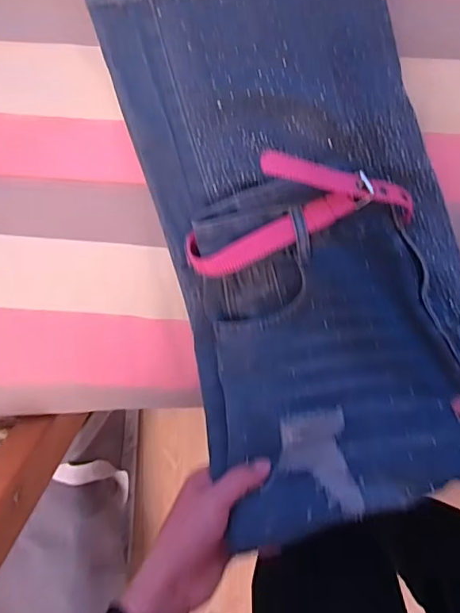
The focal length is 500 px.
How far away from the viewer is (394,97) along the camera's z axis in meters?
0.472

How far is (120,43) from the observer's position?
1.557 feet

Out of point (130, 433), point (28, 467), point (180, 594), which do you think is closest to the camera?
point (180, 594)

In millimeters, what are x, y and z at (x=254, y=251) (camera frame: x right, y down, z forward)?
(27, -60, 494)

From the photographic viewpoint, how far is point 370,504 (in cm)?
47.1

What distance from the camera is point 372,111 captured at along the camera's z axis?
18.93 inches

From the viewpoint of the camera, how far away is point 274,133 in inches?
20.24

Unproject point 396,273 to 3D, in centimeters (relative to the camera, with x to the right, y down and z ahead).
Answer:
(16.7, -3.7, 48.9)

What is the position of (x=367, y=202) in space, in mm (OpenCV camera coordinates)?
(137, -105, 469)

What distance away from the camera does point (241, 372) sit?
0.517 m

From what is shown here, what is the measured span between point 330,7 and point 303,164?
0.564 feet

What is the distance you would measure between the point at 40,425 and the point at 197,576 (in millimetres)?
280

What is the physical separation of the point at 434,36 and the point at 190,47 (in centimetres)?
29.5

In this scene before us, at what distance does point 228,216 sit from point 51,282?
0.785ft

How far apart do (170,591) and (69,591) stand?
1.383 feet

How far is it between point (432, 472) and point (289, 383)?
5.61 inches

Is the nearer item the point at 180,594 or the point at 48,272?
the point at 180,594

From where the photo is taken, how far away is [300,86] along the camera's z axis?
0.487m

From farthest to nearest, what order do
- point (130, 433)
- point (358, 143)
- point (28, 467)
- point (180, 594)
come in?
1. point (130, 433)
2. point (28, 467)
3. point (358, 143)
4. point (180, 594)

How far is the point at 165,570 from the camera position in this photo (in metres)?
0.454

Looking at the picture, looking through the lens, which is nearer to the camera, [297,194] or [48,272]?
[297,194]

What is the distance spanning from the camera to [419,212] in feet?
1.675

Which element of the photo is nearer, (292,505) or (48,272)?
(292,505)
